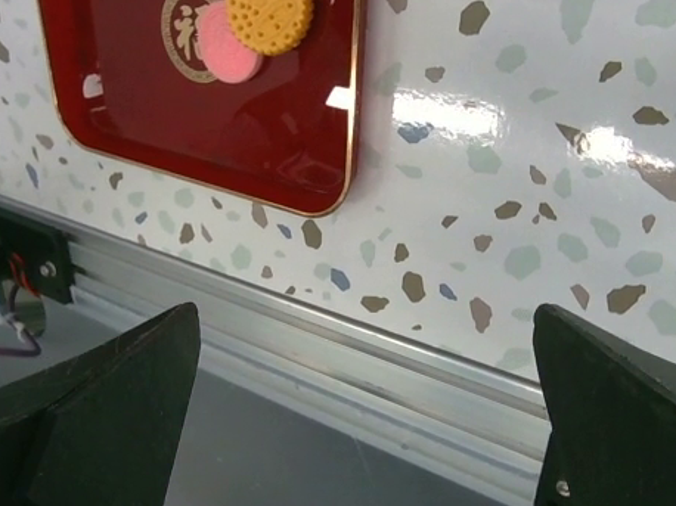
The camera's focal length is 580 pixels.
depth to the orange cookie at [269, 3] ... 11.4 in
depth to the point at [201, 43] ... 13.1 in
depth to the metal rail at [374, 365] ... 14.3 in
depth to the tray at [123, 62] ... 15.1 in
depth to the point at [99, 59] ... 15.6 in
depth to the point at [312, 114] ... 12.6 in
